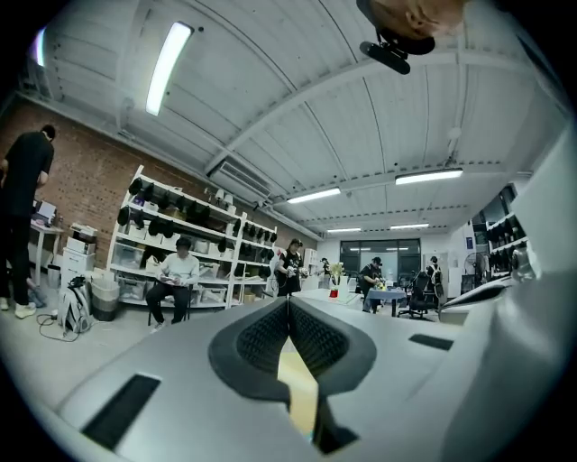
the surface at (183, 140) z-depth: 1875 millimeters.
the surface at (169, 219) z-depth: 1634 millimeters.
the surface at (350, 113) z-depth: 1315 millimeters.
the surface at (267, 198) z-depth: 3536 millimeters.
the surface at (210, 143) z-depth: 2027 millimeters.
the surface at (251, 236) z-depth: 2908 millimeters.
